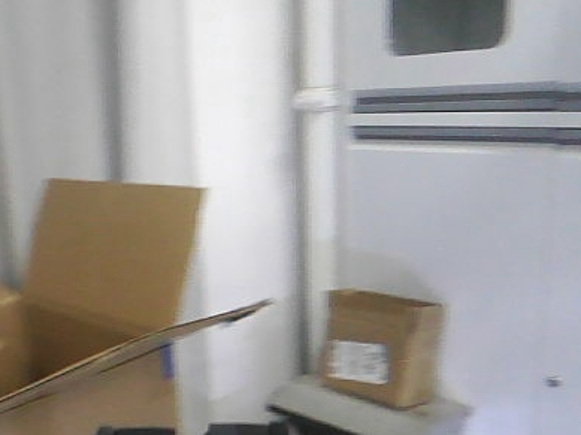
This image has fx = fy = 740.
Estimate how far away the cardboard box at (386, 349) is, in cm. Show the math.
True span ≈ 21.2 cm
Endpoints: (328, 342), (436, 356)
Span in pixels = √((436 - 328)² + (356 - 342)²) = 109 px
Distance from the camera = focal length × true span / span in pixels = 740 × 21.2 / 109 = 143.9 cm
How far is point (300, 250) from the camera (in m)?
1.767
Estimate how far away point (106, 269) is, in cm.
117.2
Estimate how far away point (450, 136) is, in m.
1.365
